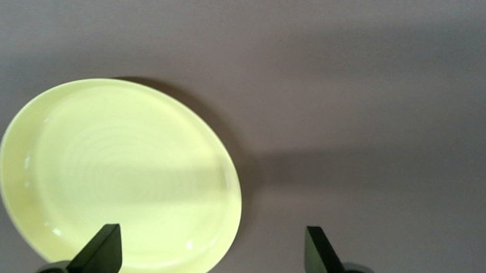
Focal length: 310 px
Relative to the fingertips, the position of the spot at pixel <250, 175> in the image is higher.
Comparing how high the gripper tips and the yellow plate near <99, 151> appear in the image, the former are lower.
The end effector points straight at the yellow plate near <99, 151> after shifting 9.4 cm to the left and 2.7 cm up.
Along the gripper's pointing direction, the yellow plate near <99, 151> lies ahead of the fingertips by 8.0 cm.
